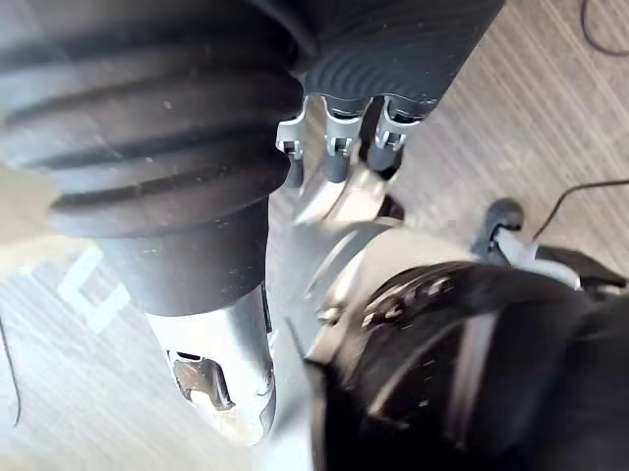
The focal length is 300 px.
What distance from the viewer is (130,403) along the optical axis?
0.909m

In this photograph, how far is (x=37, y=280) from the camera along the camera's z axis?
82.5cm

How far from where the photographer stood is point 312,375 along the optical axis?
124mm

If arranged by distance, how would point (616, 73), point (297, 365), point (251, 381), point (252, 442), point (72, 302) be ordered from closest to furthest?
point (251, 381)
point (252, 442)
point (297, 365)
point (616, 73)
point (72, 302)

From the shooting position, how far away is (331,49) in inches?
2.99

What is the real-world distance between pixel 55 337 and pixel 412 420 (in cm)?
113.9

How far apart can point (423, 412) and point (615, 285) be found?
0.437 metres

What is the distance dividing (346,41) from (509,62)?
55.5 cm

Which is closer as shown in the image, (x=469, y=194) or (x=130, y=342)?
(x=469, y=194)

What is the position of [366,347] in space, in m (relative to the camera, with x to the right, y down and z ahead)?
(0.023, 0.040, 0.119)

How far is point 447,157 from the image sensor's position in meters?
0.525

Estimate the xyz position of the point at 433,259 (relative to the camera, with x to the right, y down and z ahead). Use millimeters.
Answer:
(58, 6, 137)

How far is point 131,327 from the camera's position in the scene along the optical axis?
80.5cm

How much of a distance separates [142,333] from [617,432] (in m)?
0.923

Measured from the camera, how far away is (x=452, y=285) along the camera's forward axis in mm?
116

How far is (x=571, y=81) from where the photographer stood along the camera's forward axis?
0.457m

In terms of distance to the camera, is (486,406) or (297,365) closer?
(486,406)

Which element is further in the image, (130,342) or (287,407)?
(130,342)

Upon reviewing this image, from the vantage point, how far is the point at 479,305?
0.103 metres

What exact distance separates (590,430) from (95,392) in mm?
1205

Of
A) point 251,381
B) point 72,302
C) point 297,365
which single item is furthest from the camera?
point 72,302

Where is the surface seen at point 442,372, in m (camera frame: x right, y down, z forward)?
(0.044, 0.041, 0.098)
